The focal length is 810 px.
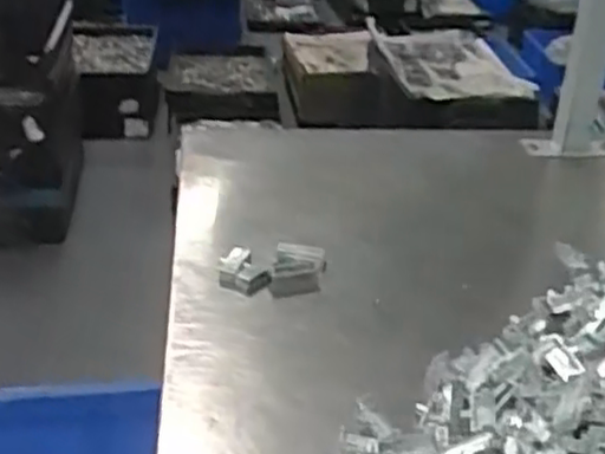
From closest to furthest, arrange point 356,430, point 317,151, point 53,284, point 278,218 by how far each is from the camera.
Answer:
1. point 356,430
2. point 278,218
3. point 317,151
4. point 53,284

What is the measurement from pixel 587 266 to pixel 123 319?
1.56 meters

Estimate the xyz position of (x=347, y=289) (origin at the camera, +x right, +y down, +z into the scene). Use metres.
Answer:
(0.034, 0.046, 0.603)

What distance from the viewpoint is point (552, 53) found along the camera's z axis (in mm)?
2788

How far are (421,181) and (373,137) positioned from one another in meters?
0.09

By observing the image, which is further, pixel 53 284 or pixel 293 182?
pixel 53 284

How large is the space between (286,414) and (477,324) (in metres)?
0.16

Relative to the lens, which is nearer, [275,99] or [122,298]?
[122,298]

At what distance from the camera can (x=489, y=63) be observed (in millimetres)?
2229

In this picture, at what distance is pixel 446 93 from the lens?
2.08 metres

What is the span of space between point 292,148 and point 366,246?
0.680 feet

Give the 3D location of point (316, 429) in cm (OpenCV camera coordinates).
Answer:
(0.8, 11.8, 47.2)

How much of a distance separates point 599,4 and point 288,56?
2.08m

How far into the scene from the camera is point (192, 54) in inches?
104.31

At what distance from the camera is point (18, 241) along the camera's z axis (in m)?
1.96

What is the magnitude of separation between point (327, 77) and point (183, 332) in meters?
2.06

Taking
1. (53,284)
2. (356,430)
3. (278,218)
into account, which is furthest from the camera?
(53,284)

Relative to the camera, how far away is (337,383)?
1.664ft

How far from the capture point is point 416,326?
56.6 cm

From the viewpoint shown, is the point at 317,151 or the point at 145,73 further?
the point at 145,73

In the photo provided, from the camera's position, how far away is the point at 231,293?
58.8cm

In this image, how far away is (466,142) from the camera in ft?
2.81

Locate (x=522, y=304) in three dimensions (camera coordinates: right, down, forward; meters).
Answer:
(0.158, 0.055, 0.578)
